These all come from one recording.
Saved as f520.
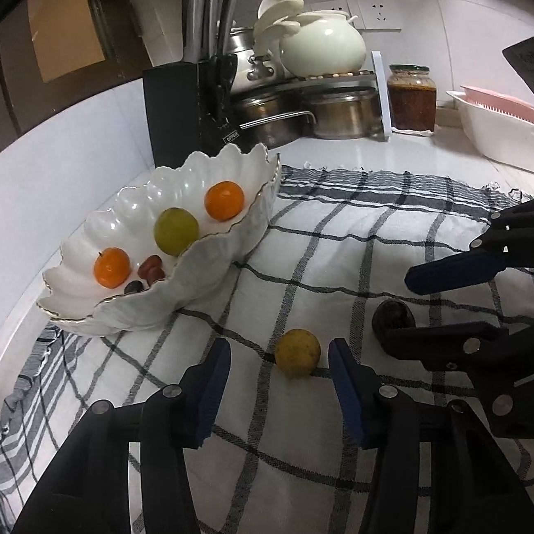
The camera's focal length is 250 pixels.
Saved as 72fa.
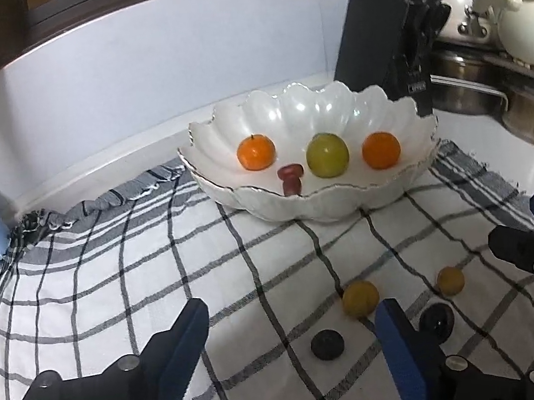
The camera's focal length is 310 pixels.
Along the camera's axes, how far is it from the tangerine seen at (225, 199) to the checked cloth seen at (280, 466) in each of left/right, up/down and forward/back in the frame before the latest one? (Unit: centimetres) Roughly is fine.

6 centimeters to the right / 18 centimeters down / 15 centimeters back

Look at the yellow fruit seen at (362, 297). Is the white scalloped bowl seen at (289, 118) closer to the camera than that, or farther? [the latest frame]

farther

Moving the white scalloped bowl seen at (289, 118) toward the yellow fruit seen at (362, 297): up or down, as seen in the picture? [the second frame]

down

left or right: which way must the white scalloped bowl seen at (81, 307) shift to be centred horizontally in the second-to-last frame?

right

